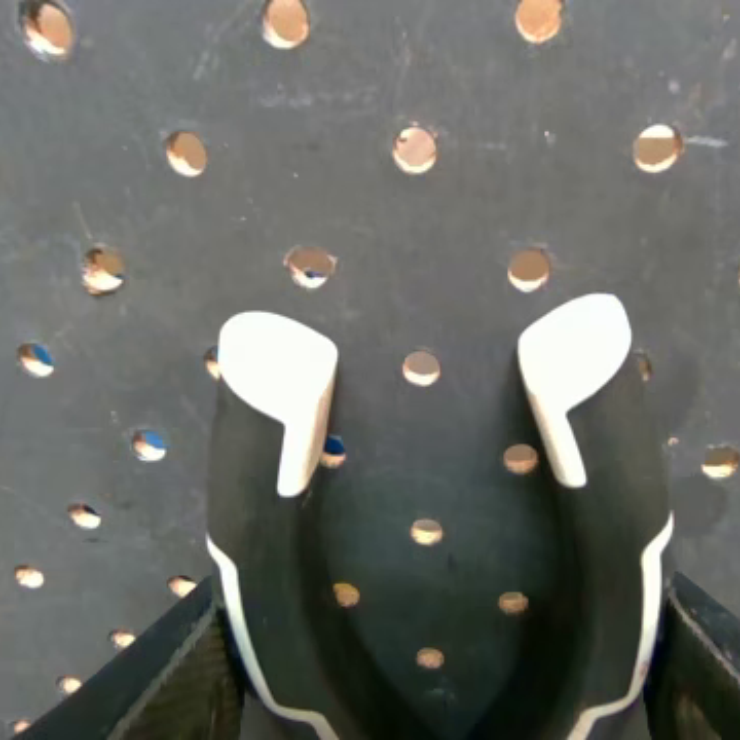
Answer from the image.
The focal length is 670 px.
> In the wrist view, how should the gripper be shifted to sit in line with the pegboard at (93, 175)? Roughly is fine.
left: 4 centimetres / up: 6 centimetres
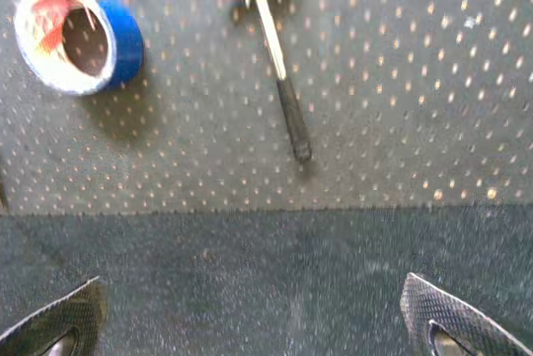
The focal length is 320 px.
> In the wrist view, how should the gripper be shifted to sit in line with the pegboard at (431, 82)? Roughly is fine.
right: 16 centimetres / up: 1 centimetre
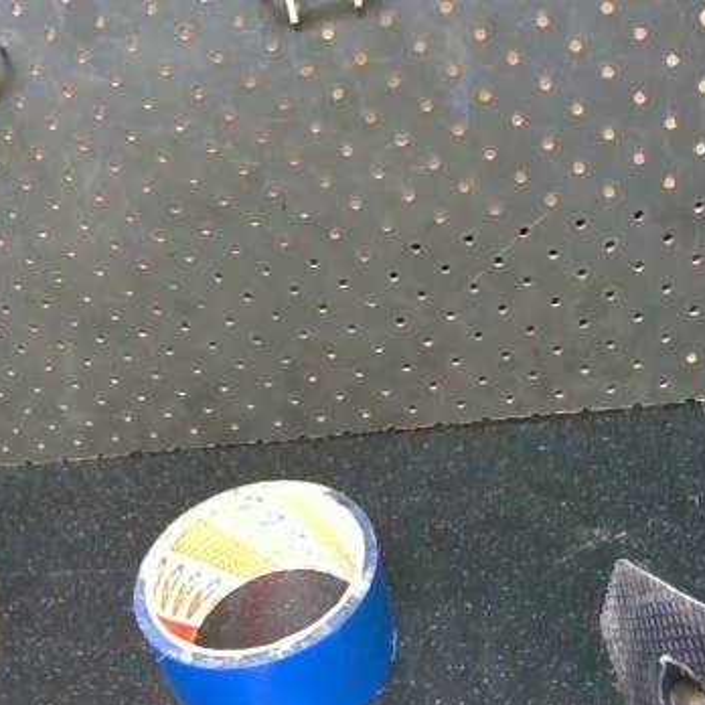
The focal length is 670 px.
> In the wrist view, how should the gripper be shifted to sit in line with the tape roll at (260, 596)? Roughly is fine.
left: 2 centimetres / down: 15 centimetres
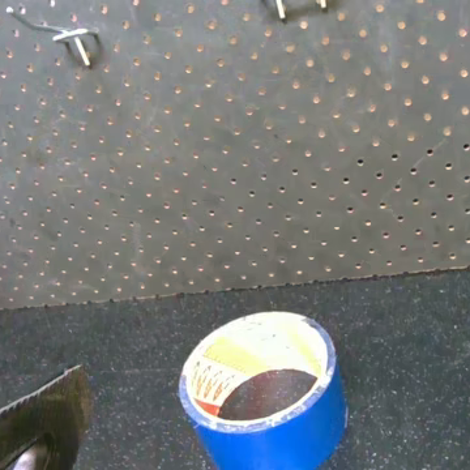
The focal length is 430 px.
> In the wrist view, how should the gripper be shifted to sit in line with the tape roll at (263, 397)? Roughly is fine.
left: 2 centimetres / down: 15 centimetres
